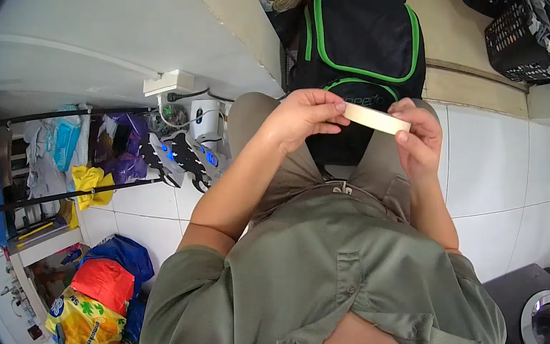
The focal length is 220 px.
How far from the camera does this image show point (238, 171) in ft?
0.958

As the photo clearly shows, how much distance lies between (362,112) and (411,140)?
66mm

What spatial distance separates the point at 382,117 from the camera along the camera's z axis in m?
0.215

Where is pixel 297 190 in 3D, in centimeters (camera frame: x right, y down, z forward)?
(4.6, 3.9, 45.5)

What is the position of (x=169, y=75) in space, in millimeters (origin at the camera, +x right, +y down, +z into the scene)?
(-255, -228, 445)

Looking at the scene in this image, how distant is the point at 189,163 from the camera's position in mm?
641

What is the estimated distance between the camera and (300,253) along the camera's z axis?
0.709 ft

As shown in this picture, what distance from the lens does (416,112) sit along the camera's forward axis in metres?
0.205

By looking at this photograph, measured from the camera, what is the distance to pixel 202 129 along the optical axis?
782 mm

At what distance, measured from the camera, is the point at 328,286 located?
19.2 cm

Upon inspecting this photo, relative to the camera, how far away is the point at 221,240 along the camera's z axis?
30.8 cm

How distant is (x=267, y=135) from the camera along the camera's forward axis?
27.1 cm

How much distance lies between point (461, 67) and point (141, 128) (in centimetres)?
128.0

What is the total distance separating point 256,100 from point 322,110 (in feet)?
0.744

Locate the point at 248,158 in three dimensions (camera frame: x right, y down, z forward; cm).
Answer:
(-3.5, -1.8, 28.5)
